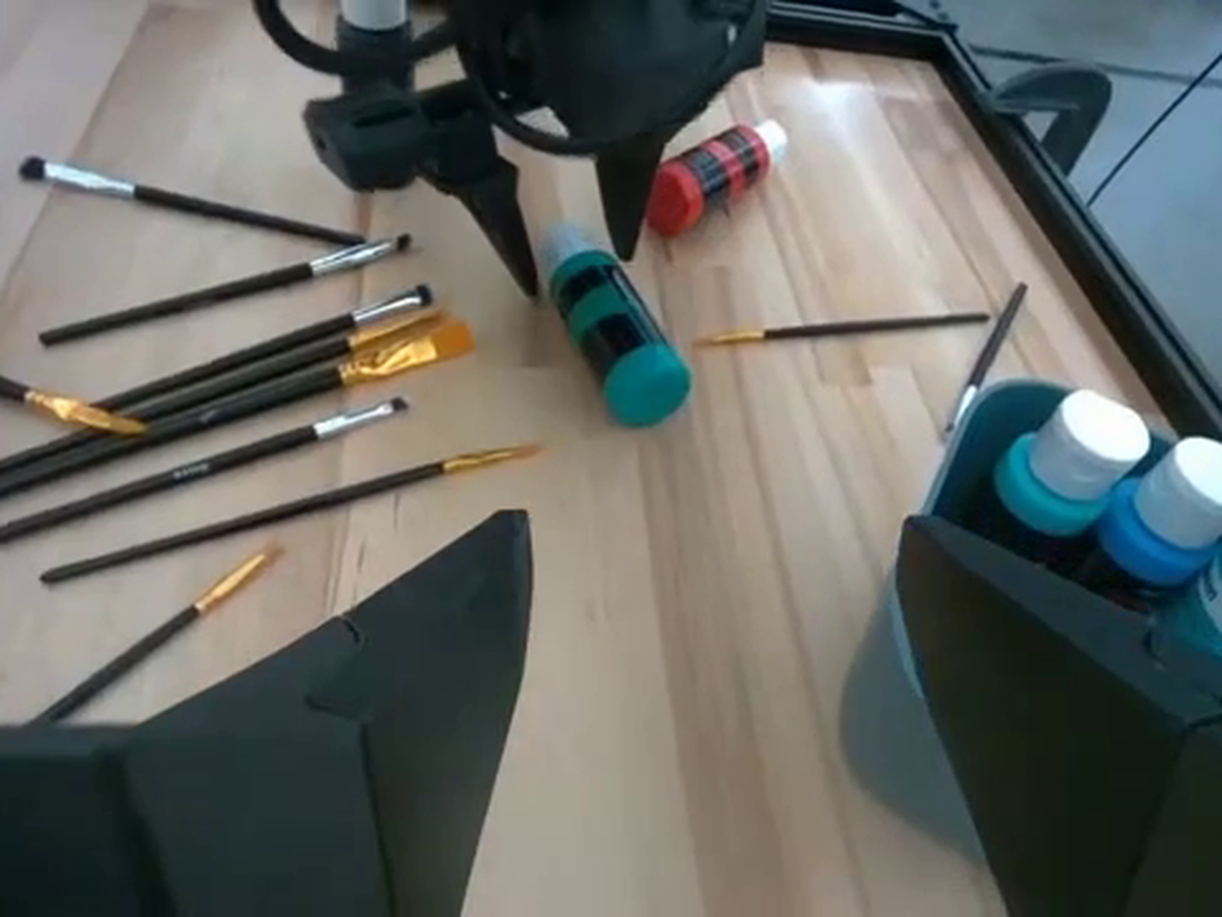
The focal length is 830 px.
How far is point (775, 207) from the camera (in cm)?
45.8
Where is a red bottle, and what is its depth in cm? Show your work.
Position in the image: (701, 179)
Edges: (695, 145), (732, 200)
Span in the image = √((732 − 695)² + (200 − 145)²) = 66 px
Physical span ≈ 3.3 cm
Distance from the camera = focal length × physical span ÷ span in the image = 830 × 3.3 ÷ 66 = 41.5 cm
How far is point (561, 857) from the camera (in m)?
0.23
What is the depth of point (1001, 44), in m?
2.80
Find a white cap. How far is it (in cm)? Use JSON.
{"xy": [1200, 495], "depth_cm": 23.0}
